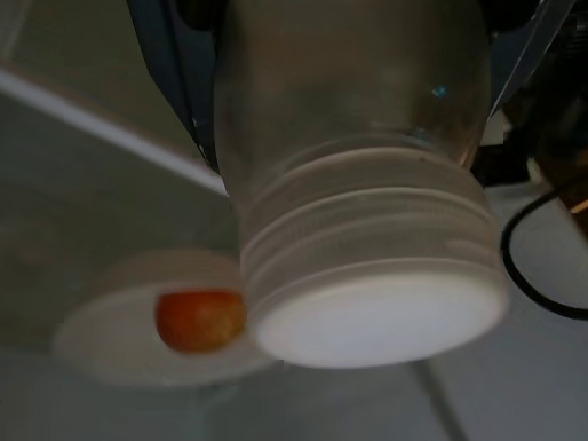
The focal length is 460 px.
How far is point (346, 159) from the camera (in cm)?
6.4
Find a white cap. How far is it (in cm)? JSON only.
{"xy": [373, 270], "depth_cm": 5.8}
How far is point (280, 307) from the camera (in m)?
0.063
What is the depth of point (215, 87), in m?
0.075
